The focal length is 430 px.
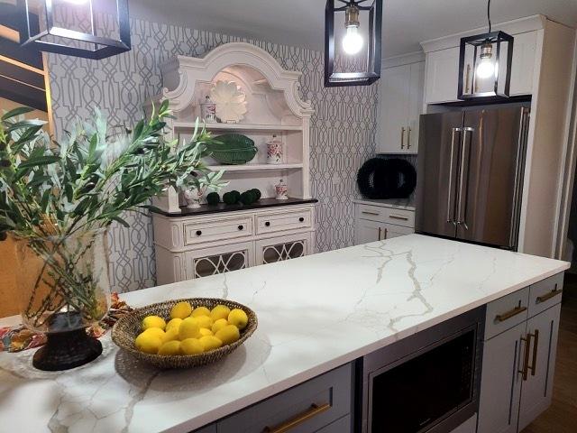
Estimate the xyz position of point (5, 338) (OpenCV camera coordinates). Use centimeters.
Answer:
(-78, 34, 117)

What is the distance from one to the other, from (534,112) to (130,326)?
3121 mm

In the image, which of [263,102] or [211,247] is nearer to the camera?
[211,247]

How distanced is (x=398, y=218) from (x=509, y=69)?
2501mm

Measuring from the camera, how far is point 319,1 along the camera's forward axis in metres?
2.73

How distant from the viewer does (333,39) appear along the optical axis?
4.25 feet

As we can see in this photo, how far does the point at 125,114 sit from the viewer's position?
10.5ft

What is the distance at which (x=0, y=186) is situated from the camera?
34.8 inches

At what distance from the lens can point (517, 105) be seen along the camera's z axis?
142 inches

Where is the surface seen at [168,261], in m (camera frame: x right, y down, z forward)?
(-0.89, 0.33, 3.16)

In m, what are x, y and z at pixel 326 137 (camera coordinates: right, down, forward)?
(0.39, -0.81, 4.38)

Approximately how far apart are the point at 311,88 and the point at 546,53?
1983 millimetres

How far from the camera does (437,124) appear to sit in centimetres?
351

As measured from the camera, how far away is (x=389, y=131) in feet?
14.8

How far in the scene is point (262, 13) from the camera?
302 centimetres

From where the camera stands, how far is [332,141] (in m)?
4.42

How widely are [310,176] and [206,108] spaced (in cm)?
137

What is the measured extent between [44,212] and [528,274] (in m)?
1.77

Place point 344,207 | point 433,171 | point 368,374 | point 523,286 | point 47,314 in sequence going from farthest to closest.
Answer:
point 344,207
point 433,171
point 523,286
point 368,374
point 47,314

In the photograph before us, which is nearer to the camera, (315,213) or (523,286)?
(523,286)

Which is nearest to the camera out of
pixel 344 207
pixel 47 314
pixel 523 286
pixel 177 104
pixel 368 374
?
pixel 47 314

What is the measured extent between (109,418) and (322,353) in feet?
1.70

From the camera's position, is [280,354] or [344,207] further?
[344,207]
